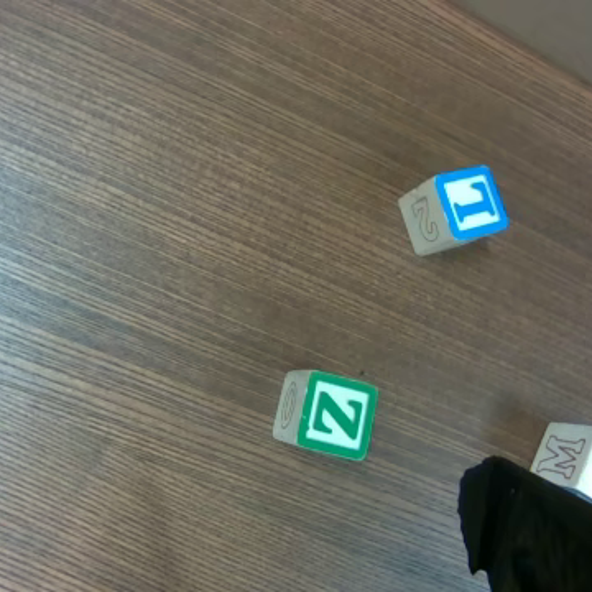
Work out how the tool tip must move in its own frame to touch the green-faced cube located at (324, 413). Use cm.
right by 4.2 / down by 6.0 / forward by 9.6

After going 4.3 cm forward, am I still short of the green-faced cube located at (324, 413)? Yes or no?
Yes

